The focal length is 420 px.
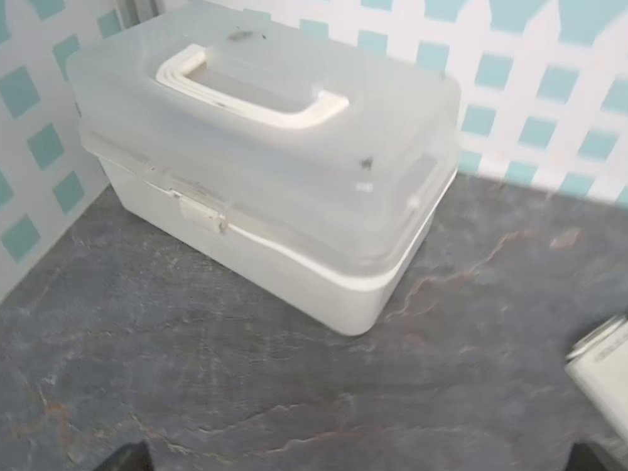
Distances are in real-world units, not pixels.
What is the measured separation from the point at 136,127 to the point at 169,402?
0.559 feet

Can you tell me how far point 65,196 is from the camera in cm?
41.4

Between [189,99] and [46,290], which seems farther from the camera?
[46,290]

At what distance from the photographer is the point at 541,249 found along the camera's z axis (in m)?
0.394

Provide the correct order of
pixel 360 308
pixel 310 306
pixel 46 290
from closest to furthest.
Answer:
pixel 360 308 < pixel 310 306 < pixel 46 290

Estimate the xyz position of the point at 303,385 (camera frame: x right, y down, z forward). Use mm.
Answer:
(-6, 98, 295)

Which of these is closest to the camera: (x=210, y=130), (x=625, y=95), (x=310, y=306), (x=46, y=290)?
(x=210, y=130)

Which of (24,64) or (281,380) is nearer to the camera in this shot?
(281,380)

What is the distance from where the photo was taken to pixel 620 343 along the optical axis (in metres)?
0.326

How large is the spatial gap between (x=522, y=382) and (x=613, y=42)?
0.287 m

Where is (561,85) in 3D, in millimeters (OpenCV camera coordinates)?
(237, -134, 383)

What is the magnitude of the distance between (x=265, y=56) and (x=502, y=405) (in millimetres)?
297

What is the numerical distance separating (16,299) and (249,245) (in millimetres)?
186

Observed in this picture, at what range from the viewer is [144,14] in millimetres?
439

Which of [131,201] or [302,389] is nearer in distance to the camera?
[302,389]

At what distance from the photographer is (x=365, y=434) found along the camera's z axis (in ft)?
0.905

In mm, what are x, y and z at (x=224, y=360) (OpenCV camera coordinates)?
(-62, 83, 305)

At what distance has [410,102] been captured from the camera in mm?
292

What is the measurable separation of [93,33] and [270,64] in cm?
20.7

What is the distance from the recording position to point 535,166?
438 mm

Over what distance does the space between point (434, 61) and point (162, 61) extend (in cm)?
25.0

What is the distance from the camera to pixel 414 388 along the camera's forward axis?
297mm

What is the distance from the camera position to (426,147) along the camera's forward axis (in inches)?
11.25
